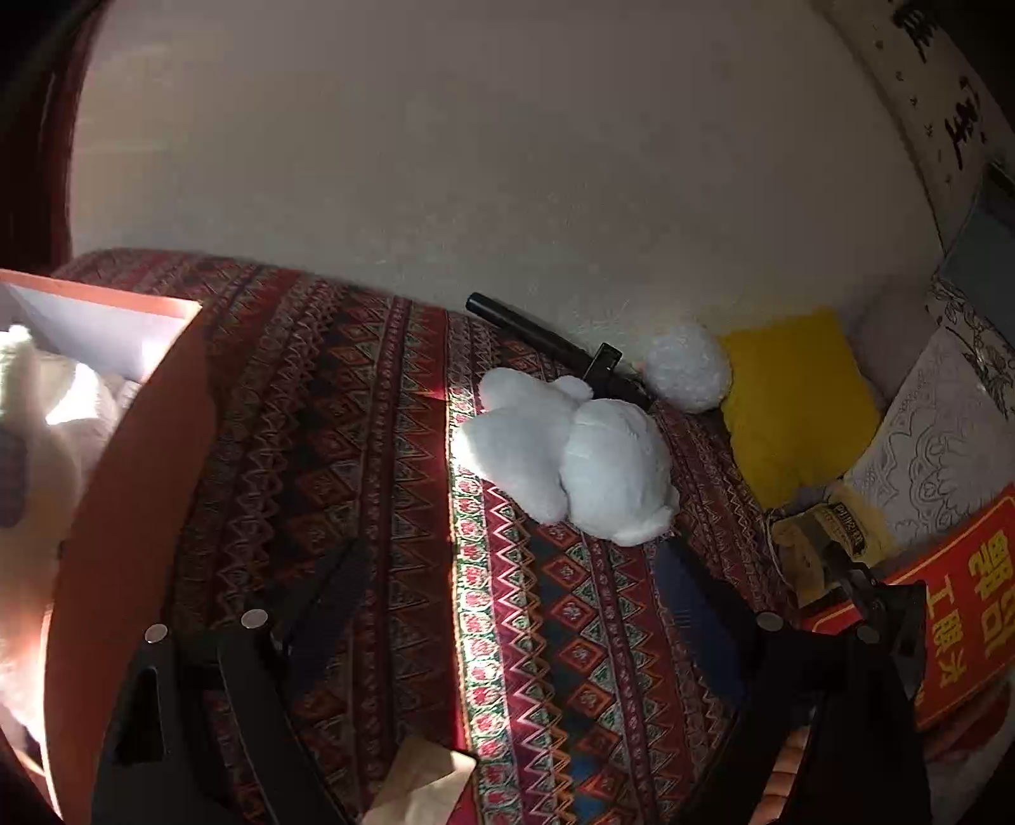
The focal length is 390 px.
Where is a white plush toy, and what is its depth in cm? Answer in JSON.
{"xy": [565, 454], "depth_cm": 31.4}
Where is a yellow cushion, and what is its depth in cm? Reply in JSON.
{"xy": [801, 416], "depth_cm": 53.9}
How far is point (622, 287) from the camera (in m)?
0.571
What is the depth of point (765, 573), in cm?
45.9
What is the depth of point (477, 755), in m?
0.194
